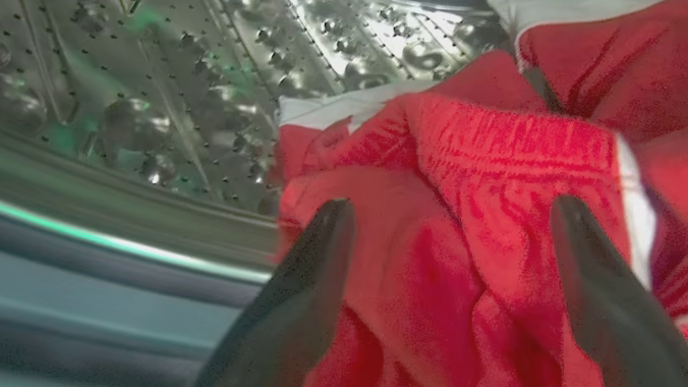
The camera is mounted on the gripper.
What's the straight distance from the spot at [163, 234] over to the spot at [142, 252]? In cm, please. 1 centimeter
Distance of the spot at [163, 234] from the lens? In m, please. 0.18 meters
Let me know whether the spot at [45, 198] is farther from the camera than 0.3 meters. no
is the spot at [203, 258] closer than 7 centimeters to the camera no
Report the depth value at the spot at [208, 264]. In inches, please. 7 inches
